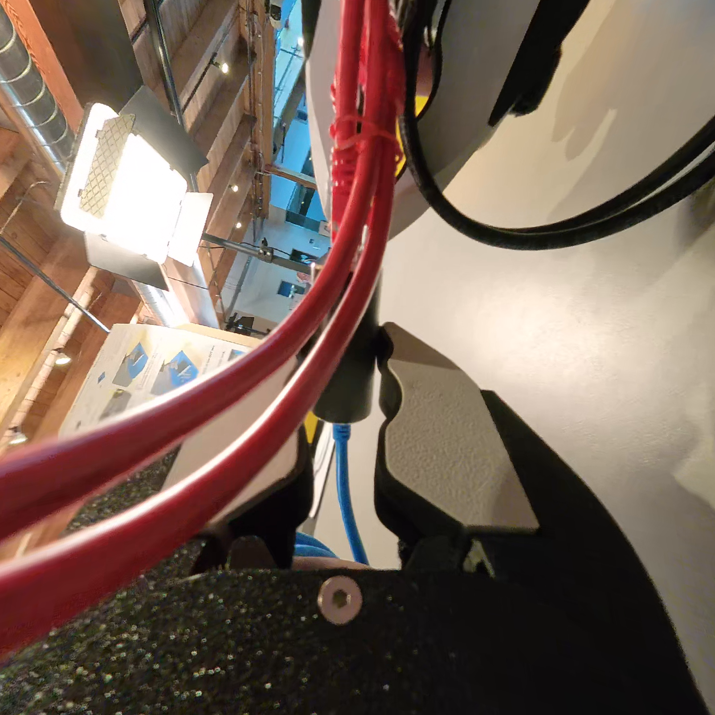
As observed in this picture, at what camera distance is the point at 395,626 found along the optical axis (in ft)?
0.155

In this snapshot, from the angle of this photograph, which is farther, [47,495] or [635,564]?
[635,564]

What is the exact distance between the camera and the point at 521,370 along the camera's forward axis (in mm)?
175

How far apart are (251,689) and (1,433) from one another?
4.104 m

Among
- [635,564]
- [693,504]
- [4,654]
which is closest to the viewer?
[4,654]

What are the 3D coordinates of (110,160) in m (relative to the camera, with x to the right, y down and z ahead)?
(-0.402, -0.319, 0.563)

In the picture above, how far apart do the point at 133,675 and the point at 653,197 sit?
166 mm

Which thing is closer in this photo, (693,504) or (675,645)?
(675,645)

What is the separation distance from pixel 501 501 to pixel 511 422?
0.023 metres

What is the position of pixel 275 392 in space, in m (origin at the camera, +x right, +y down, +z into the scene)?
(-0.022, 0.009, 0.092)

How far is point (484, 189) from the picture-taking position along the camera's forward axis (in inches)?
11.55

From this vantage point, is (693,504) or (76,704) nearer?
(76,704)

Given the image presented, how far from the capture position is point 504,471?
0.074m

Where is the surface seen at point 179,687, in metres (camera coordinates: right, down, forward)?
(-0.021, 0.038, 0.041)

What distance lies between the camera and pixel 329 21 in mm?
121

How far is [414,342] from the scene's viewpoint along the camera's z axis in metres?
0.115

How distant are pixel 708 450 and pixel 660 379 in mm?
24

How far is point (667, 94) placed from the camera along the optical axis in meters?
0.141

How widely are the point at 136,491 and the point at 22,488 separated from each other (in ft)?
0.119

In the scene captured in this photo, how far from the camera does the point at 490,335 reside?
0.700 feet

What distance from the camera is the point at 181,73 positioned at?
13.946 feet

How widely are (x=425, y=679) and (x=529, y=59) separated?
0.527 feet

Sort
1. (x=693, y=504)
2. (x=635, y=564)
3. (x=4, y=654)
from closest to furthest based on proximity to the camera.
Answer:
(x=4, y=654) → (x=635, y=564) → (x=693, y=504)
